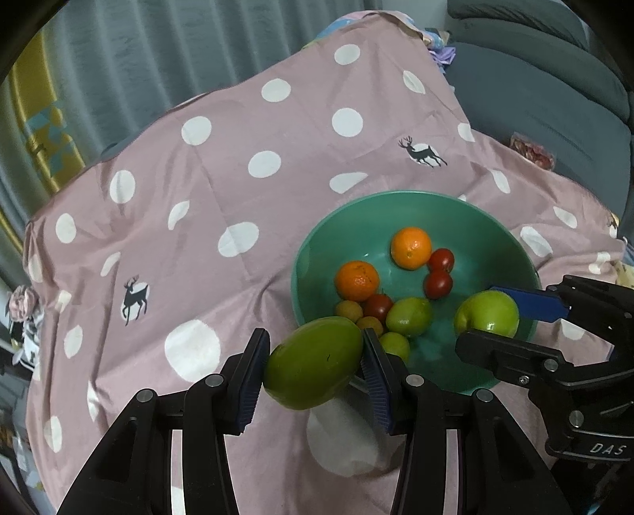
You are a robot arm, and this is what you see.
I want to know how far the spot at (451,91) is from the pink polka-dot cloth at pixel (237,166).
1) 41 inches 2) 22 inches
2) 22 inches
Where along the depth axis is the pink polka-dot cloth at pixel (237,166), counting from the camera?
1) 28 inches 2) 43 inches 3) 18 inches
3) 18 inches
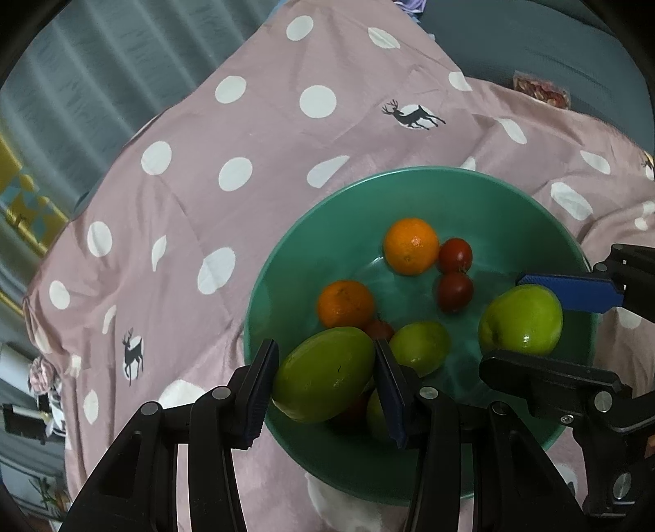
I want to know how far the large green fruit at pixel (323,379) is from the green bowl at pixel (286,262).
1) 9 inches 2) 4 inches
2) 4 inches
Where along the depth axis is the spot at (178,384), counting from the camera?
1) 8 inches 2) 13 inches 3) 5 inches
1) 8 inches
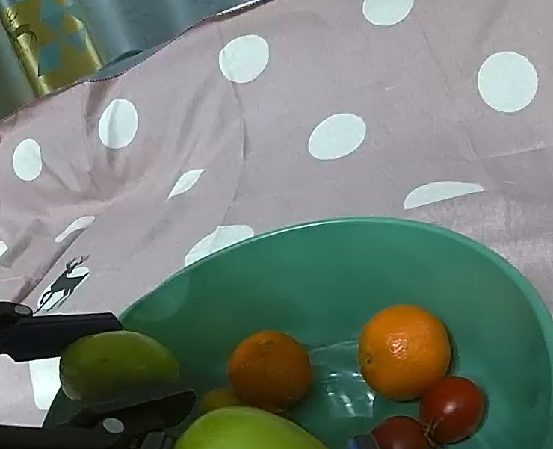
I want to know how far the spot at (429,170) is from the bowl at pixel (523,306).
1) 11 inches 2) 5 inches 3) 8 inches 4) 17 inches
1) 11 inches
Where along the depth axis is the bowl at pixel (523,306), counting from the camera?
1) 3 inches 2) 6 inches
2) 6 inches
